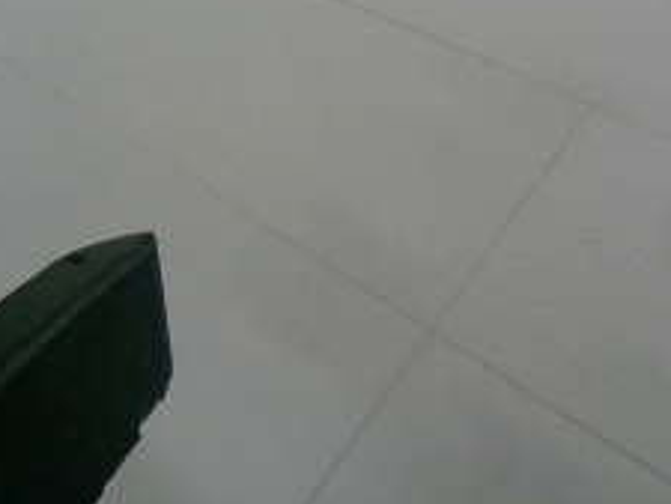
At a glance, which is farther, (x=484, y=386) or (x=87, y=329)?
(x=484, y=386)

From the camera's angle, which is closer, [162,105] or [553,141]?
[553,141]

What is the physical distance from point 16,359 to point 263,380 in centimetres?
12.6

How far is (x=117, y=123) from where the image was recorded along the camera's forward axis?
0.25 meters

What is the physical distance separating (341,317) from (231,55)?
119 millimetres

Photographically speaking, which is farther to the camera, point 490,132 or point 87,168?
point 87,168

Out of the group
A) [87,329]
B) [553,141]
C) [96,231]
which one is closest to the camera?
[87,329]

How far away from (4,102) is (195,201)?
102 mm

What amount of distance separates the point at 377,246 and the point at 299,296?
28 millimetres

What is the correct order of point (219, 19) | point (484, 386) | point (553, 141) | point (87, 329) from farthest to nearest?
1. point (219, 19)
2. point (553, 141)
3. point (484, 386)
4. point (87, 329)

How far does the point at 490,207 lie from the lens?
196 millimetres

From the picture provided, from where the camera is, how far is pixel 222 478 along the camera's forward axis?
0.18 meters

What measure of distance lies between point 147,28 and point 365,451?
0.19 m

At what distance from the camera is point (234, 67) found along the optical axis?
24.9cm

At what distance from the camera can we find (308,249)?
20.6 cm

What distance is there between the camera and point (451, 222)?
19.7 centimetres

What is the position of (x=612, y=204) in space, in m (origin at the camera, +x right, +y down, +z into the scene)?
(0.084, -0.014, 0.186)

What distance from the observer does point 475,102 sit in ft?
0.70

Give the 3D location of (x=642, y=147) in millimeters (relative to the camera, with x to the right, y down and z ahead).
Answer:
(96, -33, 192)

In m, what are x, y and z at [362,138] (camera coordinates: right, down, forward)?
(0.010, -0.039, 0.219)

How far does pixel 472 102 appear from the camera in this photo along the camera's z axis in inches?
8.46

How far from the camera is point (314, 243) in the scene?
0.676 feet
